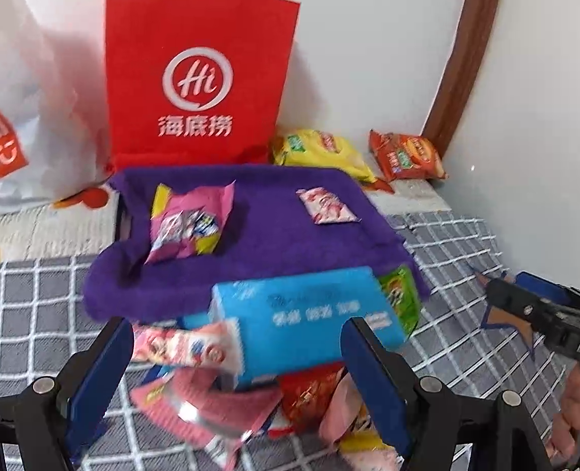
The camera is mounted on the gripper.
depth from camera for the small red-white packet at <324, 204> Its depth is about 42.2 cm.
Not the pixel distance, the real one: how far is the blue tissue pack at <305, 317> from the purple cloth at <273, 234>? My estimate is 16.1 cm.
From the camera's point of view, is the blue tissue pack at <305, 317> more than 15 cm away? Yes
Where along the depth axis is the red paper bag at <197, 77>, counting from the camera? About 33.3 cm from the camera.
